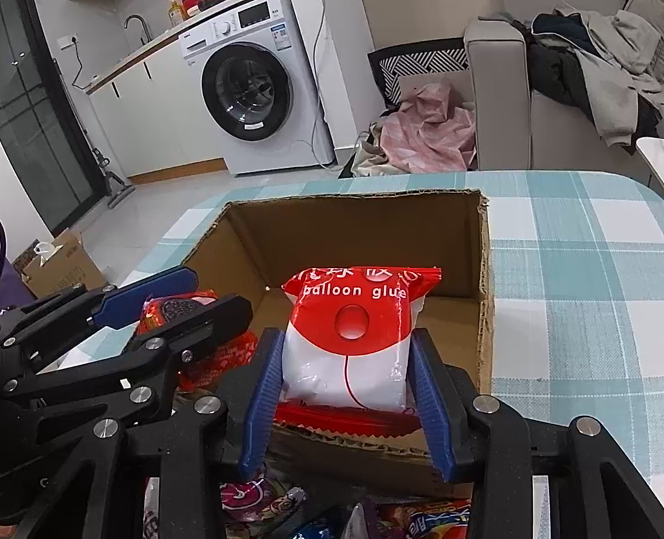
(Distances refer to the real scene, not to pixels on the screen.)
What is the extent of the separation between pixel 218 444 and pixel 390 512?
12.2 cm

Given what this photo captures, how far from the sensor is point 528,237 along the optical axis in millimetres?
286

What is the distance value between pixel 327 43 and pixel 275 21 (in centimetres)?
26.2

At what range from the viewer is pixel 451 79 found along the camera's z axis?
1.642m

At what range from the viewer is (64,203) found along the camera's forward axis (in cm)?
199.5

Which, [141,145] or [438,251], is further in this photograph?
[141,145]

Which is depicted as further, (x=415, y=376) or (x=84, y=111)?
(x=84, y=111)

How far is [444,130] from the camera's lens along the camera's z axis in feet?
5.130

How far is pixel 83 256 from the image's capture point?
1.230 metres

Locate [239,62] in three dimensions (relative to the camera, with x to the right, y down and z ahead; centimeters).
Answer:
(-44.6, -96.7, 142.2)

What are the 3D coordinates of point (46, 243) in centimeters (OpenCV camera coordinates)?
(-123.7, -9.1, 115.2)

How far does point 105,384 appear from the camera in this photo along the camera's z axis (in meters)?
0.098

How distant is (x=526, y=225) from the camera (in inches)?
11.67

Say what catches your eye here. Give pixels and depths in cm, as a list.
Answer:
- white-and-red pouch (358,343): 10.5 cm

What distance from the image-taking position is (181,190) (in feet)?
6.654

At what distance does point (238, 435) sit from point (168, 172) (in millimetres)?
2519

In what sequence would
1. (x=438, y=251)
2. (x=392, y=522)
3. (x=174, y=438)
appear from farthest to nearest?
(x=438, y=251)
(x=392, y=522)
(x=174, y=438)

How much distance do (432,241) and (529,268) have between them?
0.341 feet
